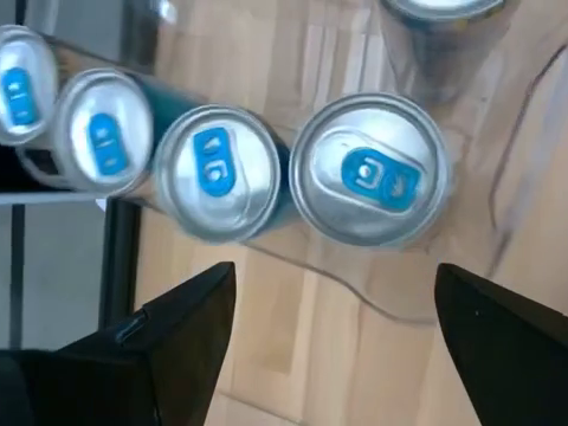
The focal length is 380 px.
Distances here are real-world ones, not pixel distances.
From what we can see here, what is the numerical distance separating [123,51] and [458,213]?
276 millimetres

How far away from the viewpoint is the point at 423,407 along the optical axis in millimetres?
254

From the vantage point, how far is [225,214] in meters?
0.139

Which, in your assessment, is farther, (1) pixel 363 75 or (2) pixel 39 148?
(1) pixel 363 75

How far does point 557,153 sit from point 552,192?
23 mm

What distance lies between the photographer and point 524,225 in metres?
0.227

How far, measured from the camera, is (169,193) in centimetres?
14.4

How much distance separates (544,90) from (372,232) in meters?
0.172

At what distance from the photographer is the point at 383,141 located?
4.64 inches

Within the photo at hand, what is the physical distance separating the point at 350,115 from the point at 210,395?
0.088 metres

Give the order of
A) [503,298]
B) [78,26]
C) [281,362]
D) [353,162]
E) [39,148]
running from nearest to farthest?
[503,298] < [353,162] < [39,148] < [281,362] < [78,26]

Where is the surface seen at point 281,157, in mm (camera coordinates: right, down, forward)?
(-1, -19, 132)

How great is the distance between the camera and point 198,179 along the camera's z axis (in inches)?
5.47

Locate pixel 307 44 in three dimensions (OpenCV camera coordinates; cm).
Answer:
(1.6, -11.4, 26.0)

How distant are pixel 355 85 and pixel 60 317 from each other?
1544 millimetres

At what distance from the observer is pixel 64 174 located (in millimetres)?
160

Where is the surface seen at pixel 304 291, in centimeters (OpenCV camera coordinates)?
(1.5, 5.6, 27.3)

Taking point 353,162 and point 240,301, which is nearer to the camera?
point 353,162

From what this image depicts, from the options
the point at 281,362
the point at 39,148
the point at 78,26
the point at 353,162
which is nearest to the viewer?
the point at 353,162

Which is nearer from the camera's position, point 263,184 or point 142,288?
point 263,184

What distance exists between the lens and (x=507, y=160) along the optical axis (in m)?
0.227

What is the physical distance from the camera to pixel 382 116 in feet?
0.381

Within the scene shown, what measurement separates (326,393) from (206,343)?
0.221m
